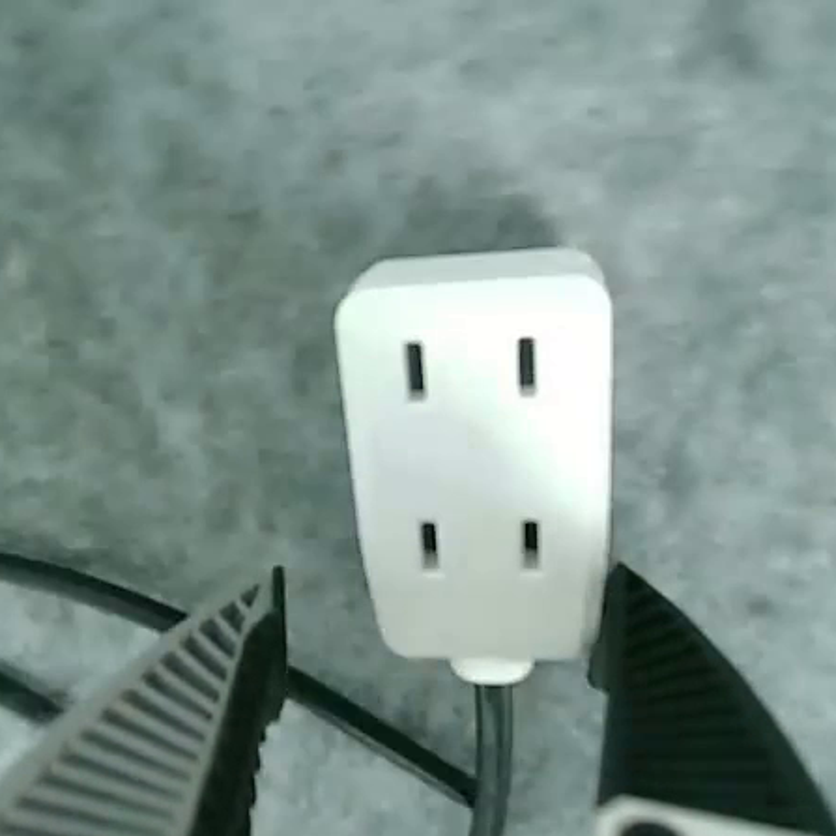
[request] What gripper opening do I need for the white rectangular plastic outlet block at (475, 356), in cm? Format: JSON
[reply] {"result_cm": 3.0}
